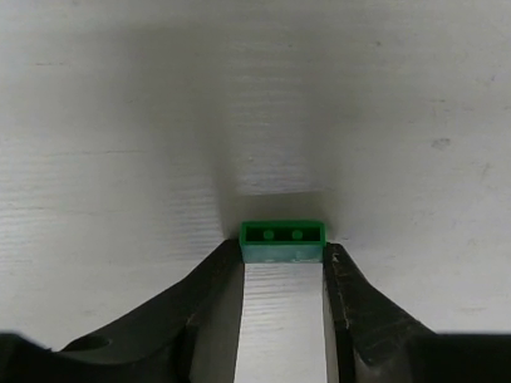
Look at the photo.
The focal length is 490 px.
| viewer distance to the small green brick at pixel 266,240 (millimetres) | 142 |
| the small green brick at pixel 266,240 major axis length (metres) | 0.024 |
